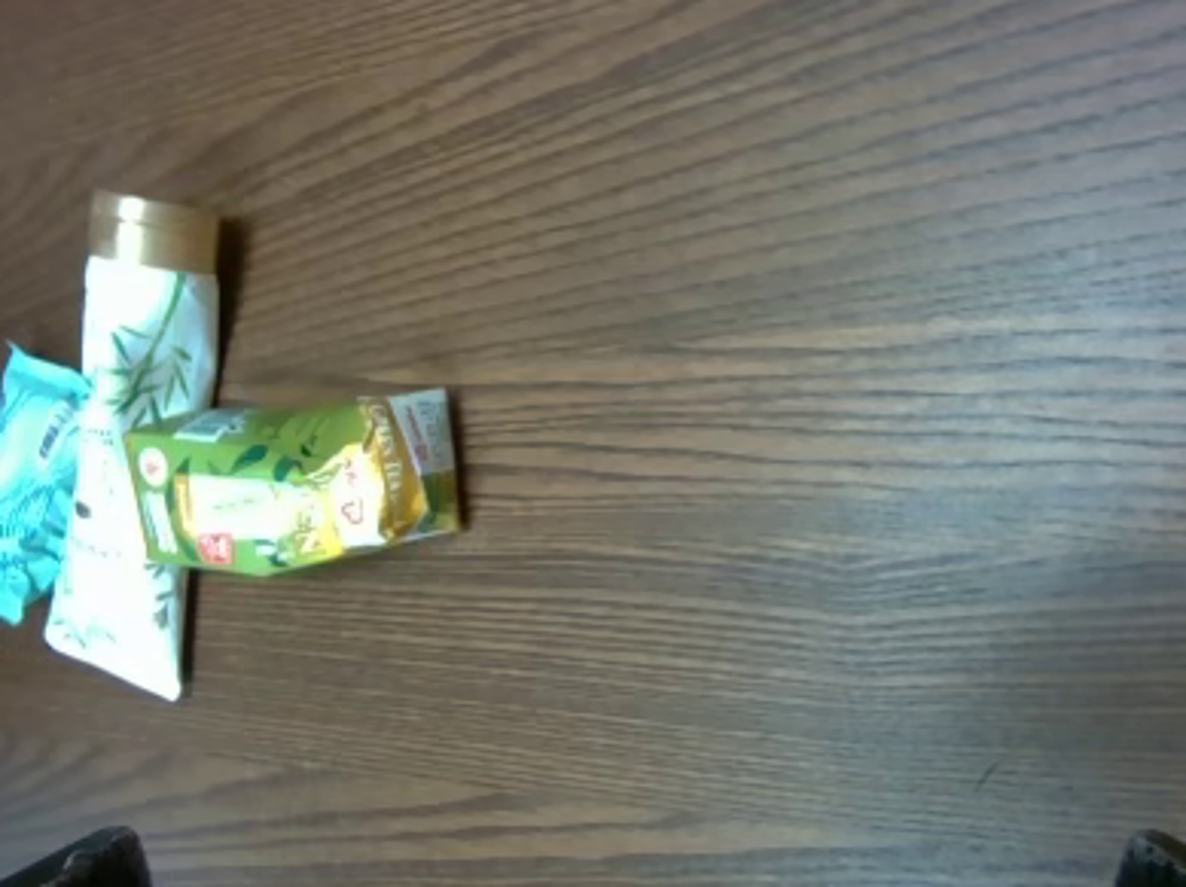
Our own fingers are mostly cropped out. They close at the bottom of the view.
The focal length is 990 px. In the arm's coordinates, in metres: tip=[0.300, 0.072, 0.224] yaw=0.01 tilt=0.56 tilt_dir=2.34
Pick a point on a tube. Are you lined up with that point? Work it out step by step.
Tube: pixel (117, 620)
Going straight down, the gripper lands at: (924, 613)
Gap right in the image ≈ -0.340 m
Gap up in the image ≈ -0.022 m
Image right, in the arm's axes = (cos(yaw), sin(yaw)) = (cos(0.01), sin(0.01)) = (1.000, 0.010)
Image up, in the arm's axes = (-sin(yaw), cos(yaw)) = (-0.010, 1.000)
Move = gap right × image right + gap up × image up = -0.340 × (1.000, 0.010) + (-0.022) × (-0.010, 1.000) = (-0.340, -0.025) m
Goal = tip + move = (0.300, 0.072) + (-0.340, -0.025) = (-0.040, 0.047) m
Distance to move = √((-0.340)² + (-0.025)²) = 0.341 m
Lined up (within 0.02 m)? 0.341 ≥ 0.02, so no
